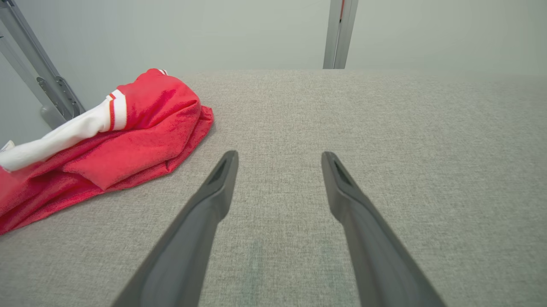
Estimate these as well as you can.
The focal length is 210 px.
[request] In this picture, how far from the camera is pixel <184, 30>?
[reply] Pixel <184, 30> appears at a camera distance of 63.5 cm.
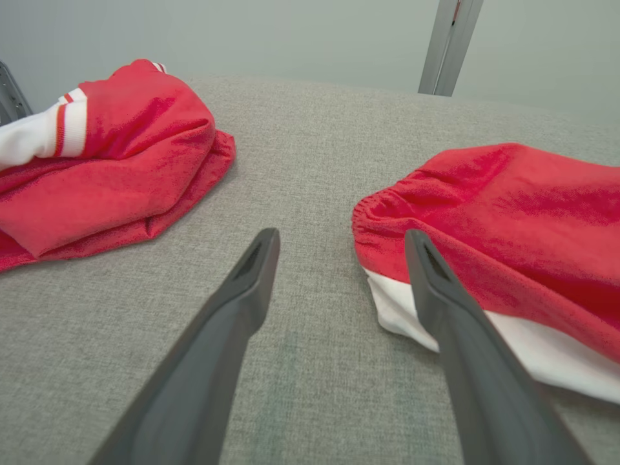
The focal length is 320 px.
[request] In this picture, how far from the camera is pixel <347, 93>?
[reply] Pixel <347, 93> appears at a camera distance of 32.9 cm.
